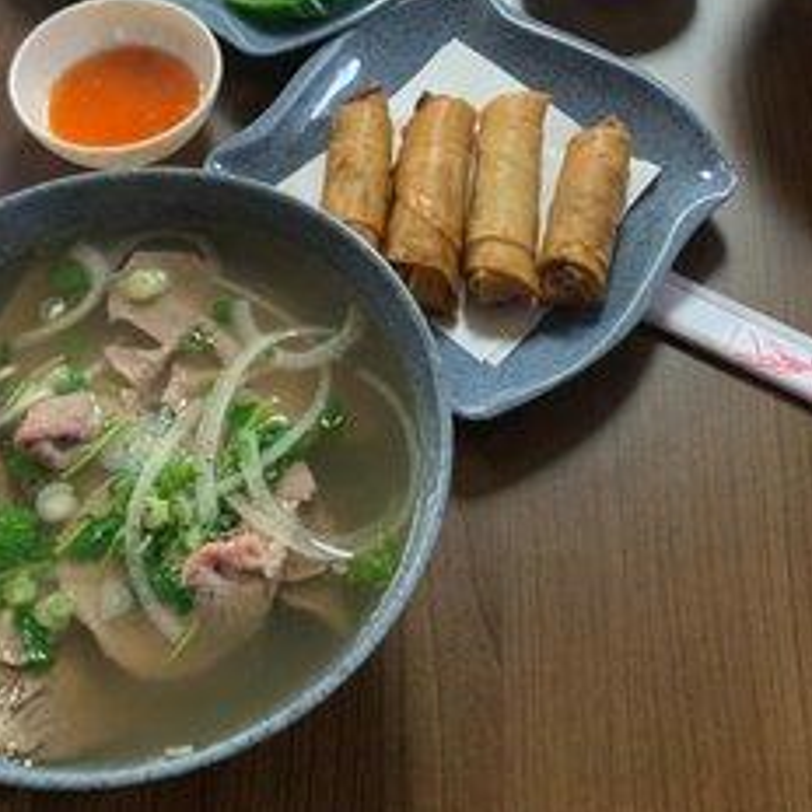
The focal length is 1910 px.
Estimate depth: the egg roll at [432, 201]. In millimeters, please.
675 millimeters

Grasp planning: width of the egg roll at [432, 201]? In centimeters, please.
2.5 centimeters

